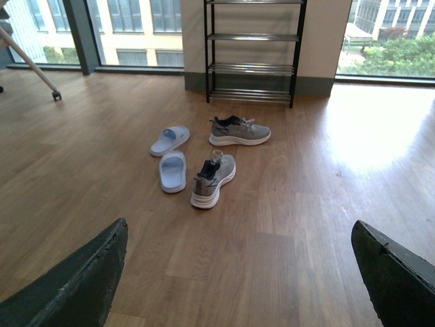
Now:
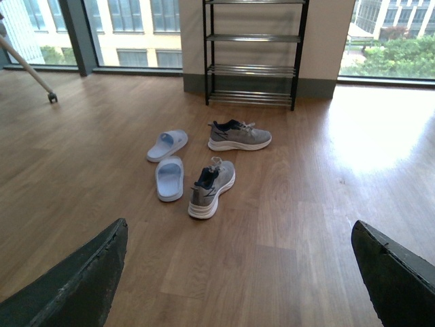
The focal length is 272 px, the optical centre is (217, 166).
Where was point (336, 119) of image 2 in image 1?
[335, 119]
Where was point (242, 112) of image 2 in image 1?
[242, 109]
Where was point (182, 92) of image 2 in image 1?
[183, 91]
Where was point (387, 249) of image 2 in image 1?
on the gripper
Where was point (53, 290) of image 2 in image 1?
on the gripper
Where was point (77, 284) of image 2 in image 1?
on the gripper
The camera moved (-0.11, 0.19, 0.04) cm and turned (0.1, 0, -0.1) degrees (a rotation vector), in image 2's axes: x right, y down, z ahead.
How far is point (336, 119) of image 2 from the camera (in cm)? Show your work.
Match in image 1: (335, 119)
Lens distortion: small
Without the rotation = (335, 119) rotated by (-0.1, 0, 0.1) degrees = (335, 120)
Shift in x = 335 - 336 = -1 px, too small to triangulate
Estimated depth ≈ 144.7 cm
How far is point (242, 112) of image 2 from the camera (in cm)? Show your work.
Match in image 1: (242, 109)
Lens distortion: small
Without the rotation = (242, 109) rotated by (-0.1, 0, 0.1) degrees = (242, 110)
Shift in y = 110 - 112 = -2 px, too small to triangulate
Estimated depth ≈ 152.6 cm
